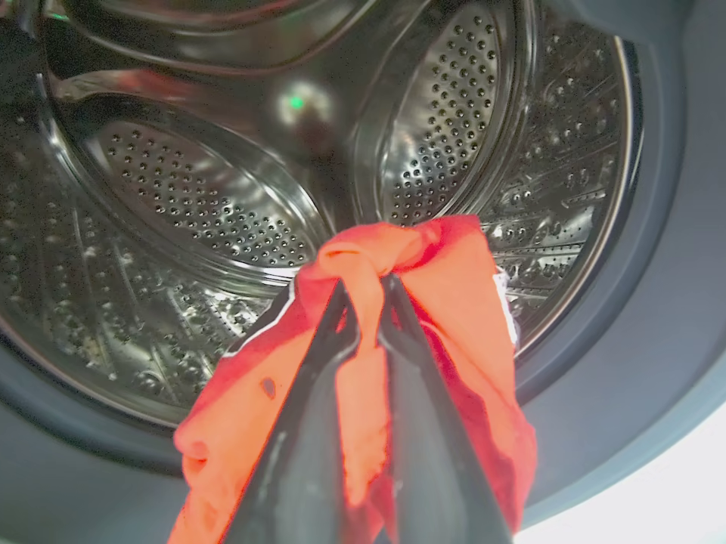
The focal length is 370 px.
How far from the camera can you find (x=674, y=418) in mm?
170

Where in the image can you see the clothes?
(424, 302)

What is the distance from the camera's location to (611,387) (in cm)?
20.4

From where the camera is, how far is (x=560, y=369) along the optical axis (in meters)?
0.242

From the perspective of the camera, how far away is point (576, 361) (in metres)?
0.235

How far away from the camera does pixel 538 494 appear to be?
21.1 centimetres

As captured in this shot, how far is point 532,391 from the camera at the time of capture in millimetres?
252

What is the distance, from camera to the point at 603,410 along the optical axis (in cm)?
20.3

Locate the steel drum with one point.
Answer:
[197,211]
